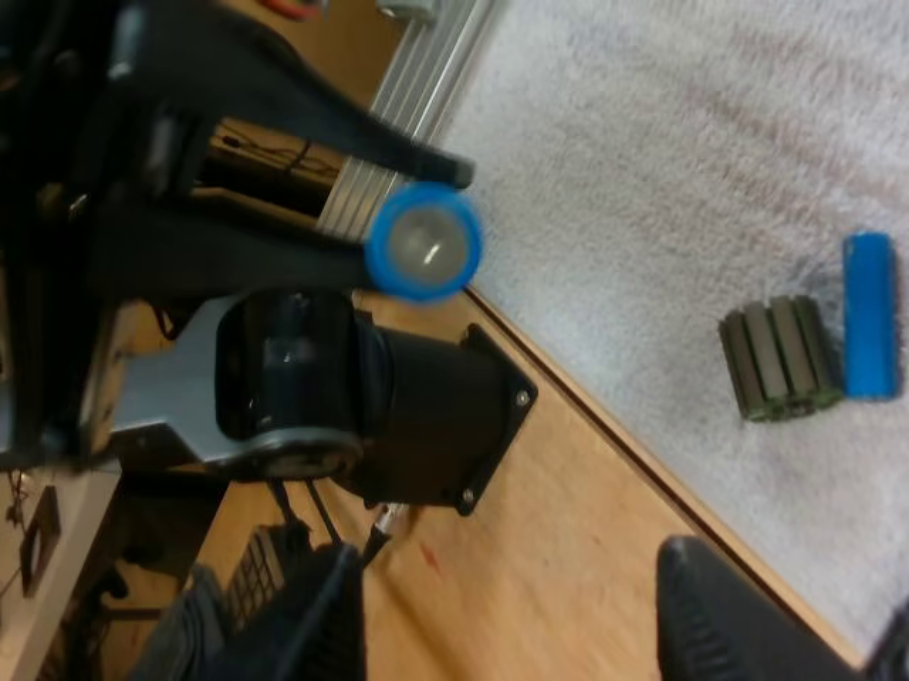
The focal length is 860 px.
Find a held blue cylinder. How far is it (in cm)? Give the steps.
Position in the image: (423, 241)
Edges: (422, 183), (422, 301)
Size in pixels = 301 - 183 = 118 px
Physical size ≈ 2.5 cm
Distance from the camera = focal length * physical size / size in pixels = 860 * 2.5 / 118 = 18.2 cm
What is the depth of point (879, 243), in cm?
33.6
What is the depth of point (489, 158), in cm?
55.8
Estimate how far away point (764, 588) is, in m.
0.362
